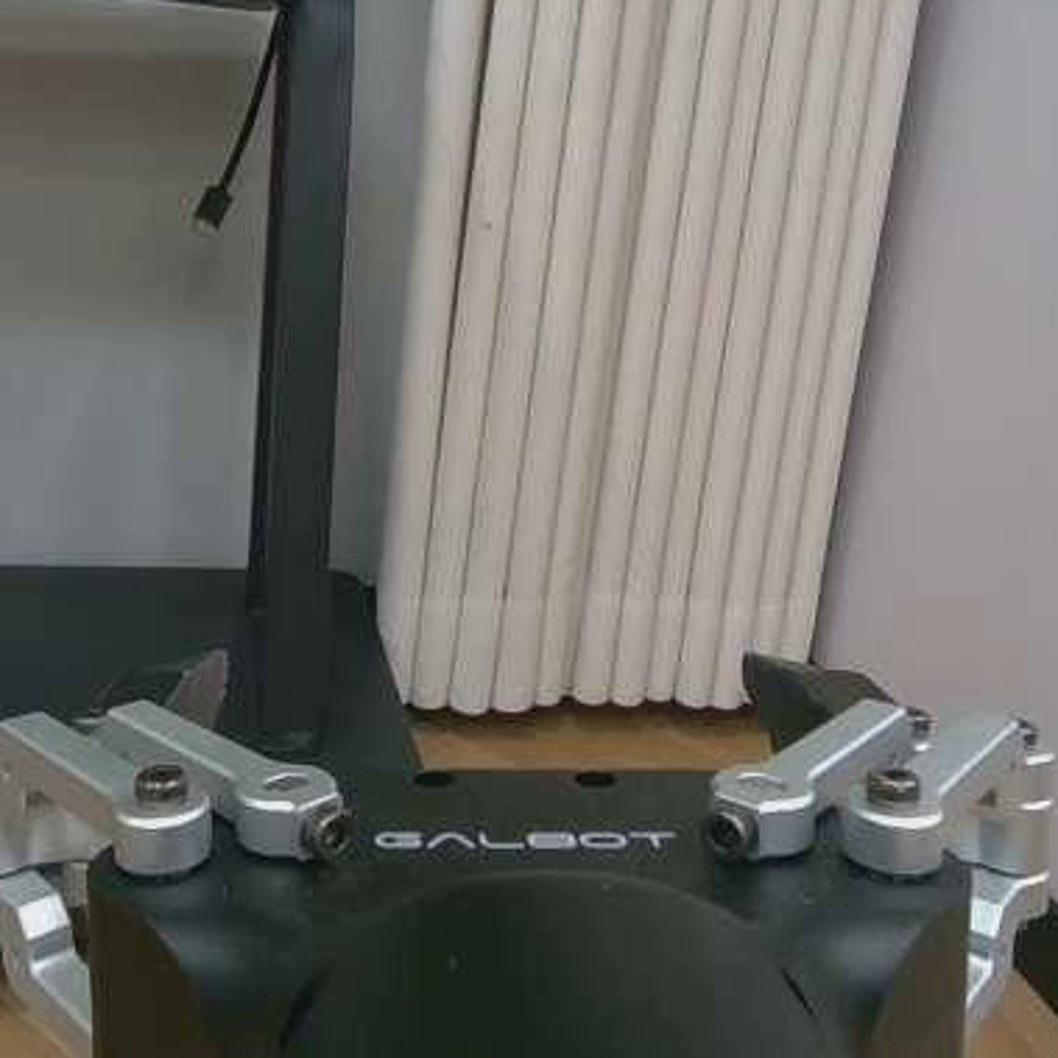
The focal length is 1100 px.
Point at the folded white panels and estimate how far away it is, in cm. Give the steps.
Pixel: (671, 221)
Edges: (424, 203), (877, 245)
Size in pixels = √((877 − 424)² + (245 − 203)²) = 455 px
True size ≈ 36.3 cm
Distance from the camera = focal length × true size ÷ size in pixels = 1100 × 36.3 ÷ 455 = 87.8 cm
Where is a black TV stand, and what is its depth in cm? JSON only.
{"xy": [286, 249], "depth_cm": 68.0}
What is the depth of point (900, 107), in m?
0.840
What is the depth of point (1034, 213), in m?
0.741
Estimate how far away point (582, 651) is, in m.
0.926
